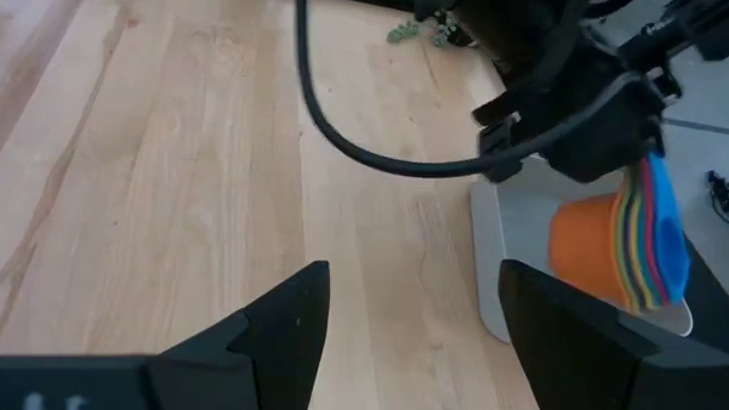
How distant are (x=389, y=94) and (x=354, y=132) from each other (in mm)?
92

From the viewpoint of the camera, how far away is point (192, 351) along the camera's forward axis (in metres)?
0.060

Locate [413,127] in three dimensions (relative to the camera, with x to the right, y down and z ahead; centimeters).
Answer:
(5.7, -8.9, 45.7)

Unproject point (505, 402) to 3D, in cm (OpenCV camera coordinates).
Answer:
(10.7, 15.0, 29.4)

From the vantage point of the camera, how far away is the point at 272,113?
1.354 feet

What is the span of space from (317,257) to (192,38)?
0.306 metres

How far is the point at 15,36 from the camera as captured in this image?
38.4 cm

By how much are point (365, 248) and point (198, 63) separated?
27.5 centimetres

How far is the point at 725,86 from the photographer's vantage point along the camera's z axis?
291.8 cm

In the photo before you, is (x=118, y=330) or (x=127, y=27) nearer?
(x=118, y=330)

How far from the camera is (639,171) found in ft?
0.828

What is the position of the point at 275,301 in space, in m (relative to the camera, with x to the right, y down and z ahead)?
(-0.018, 0.019, 0.079)

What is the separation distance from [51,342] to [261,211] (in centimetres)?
16.2

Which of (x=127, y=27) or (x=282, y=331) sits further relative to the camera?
(x=127, y=27)

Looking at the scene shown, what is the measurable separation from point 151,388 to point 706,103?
3.625m

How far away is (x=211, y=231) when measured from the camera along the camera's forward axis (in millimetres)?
317

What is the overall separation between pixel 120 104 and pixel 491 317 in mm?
387

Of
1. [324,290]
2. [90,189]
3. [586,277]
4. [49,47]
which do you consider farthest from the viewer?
[49,47]

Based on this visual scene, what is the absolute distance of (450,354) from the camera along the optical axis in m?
0.306

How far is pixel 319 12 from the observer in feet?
1.810

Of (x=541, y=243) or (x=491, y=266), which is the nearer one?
(x=491, y=266)

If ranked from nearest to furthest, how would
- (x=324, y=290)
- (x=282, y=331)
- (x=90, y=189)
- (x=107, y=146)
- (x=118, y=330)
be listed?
(x=282, y=331), (x=324, y=290), (x=118, y=330), (x=90, y=189), (x=107, y=146)

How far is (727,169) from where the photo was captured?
2214mm
